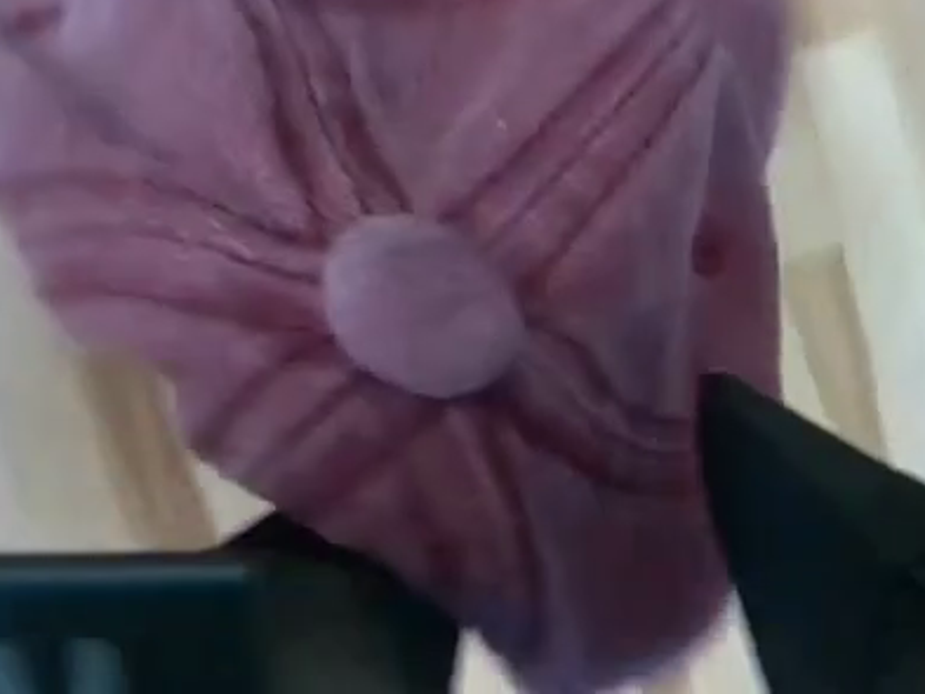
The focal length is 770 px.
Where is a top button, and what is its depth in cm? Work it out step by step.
Position in the image: (422, 304)
Opposite edges: (343, 233), (491, 381)
Size in the image = √((491 − 343)² + (381 − 233)²) = 209 px
True size ≈ 2.4 cm
Distance = focal length × true size ÷ size in the image = 770 × 2.4 ÷ 209 = 8.8 cm
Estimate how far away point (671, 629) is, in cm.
10.3
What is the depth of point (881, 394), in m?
0.266
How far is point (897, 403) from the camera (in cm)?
26.8
